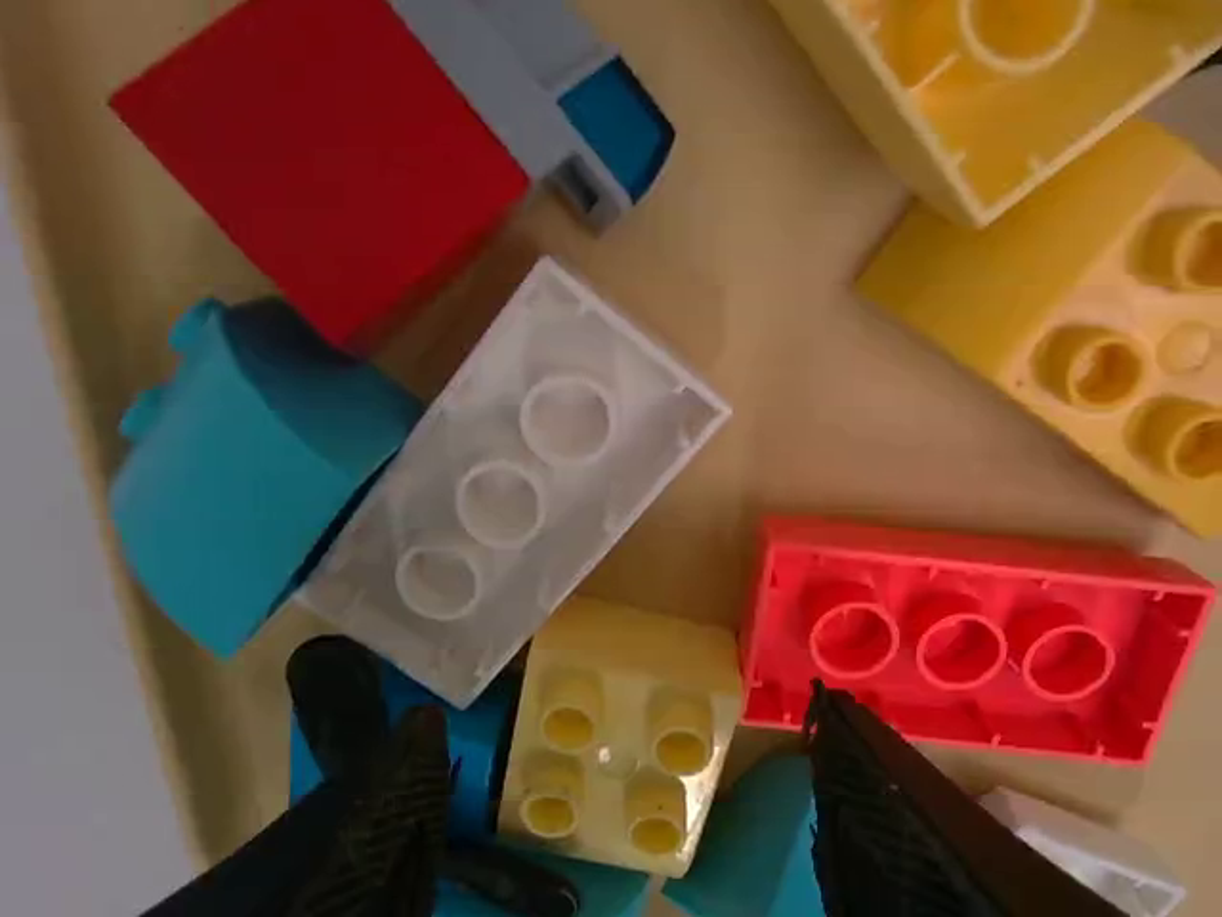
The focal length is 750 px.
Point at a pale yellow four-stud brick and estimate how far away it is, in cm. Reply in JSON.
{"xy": [623, 738], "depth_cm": 11.4}
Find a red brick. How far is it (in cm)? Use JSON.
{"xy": [957, 639], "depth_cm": 11.6}
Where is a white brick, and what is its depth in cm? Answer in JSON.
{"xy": [516, 478], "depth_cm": 10.7}
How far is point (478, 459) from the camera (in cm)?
10.6
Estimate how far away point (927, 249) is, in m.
0.096
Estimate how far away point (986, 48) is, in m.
0.077
